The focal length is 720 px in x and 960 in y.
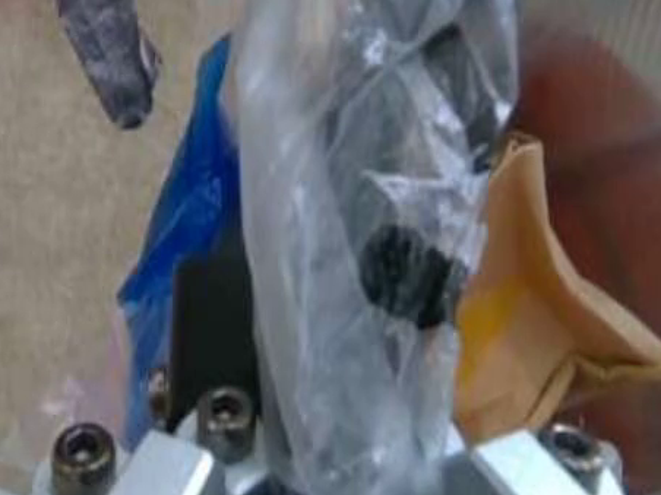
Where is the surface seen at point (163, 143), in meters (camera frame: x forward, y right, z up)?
(0.518, -0.125, 0.058)

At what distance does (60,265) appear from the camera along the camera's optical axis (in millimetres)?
450

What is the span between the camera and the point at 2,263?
1.412 ft

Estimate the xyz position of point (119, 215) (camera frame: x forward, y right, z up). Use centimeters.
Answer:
(48.2, -14.7, 1.7)

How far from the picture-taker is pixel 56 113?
480 millimetres

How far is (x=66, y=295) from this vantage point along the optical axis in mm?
448

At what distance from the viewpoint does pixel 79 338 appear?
44.6 centimetres

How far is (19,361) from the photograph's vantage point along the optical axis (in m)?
0.422

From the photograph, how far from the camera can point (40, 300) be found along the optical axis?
43.7cm

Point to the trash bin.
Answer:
[647,227]

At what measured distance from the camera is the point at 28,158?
46.0cm
